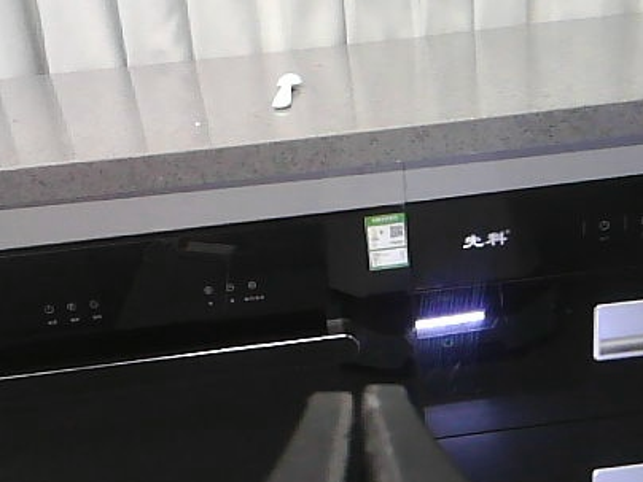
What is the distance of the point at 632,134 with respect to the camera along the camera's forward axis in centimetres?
83.0

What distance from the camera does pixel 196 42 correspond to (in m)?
1.399

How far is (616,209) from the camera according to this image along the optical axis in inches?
34.23

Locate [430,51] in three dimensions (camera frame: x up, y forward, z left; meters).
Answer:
(0.297, 1.237, -0.171)

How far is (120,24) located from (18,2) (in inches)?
6.96

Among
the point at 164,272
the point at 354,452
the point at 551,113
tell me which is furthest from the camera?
the point at 164,272

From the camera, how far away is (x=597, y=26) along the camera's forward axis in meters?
1.290

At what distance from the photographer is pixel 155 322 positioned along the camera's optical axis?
895mm

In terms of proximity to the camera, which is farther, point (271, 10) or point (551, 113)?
point (271, 10)

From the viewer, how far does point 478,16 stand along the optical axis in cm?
139.1

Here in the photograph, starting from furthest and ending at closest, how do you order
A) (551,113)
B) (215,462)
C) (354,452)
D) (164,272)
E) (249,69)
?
(249,69), (215,462), (164,272), (551,113), (354,452)

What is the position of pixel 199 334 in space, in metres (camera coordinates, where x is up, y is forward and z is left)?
(-0.107, 0.903, 0.138)

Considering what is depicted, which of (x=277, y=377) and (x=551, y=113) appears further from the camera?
(x=277, y=377)

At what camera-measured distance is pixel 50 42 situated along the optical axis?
4.587 ft

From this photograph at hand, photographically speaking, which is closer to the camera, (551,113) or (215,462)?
(551,113)

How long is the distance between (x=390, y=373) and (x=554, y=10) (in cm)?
80.7

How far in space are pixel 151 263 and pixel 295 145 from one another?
0.676 feet

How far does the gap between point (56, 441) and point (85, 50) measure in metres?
0.741

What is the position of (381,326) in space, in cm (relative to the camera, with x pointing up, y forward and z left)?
(-10.0, 91.2, -6.9)

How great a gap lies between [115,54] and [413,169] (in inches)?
30.39

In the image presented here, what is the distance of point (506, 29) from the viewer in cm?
135.5

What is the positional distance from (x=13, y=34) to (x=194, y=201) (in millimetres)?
763

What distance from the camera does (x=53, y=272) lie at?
0.866m
